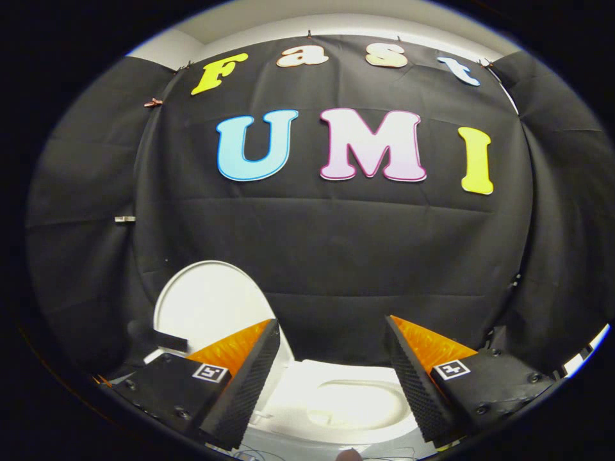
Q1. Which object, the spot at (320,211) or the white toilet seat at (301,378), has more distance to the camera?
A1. the spot at (320,211)

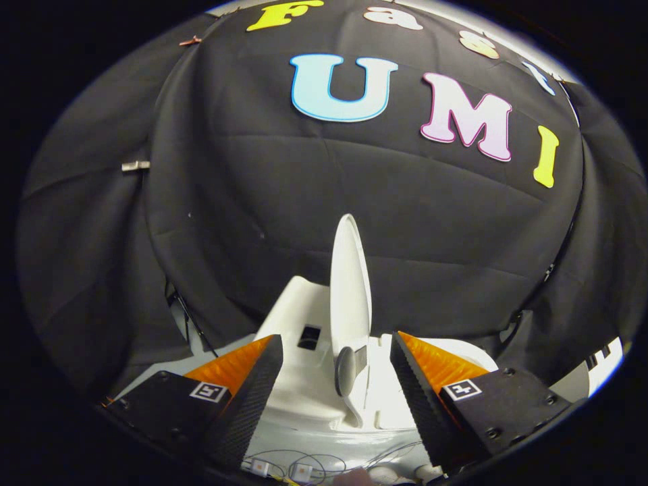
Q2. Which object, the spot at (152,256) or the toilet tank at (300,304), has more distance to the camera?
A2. the spot at (152,256)

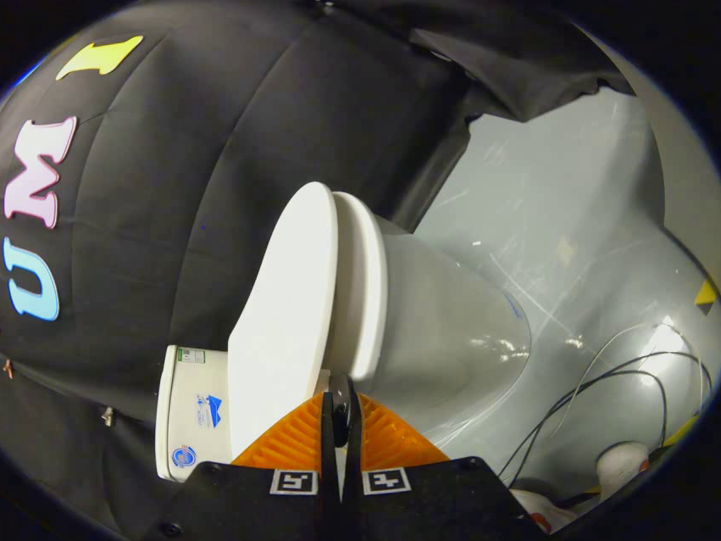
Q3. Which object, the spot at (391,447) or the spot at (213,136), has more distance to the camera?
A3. the spot at (213,136)

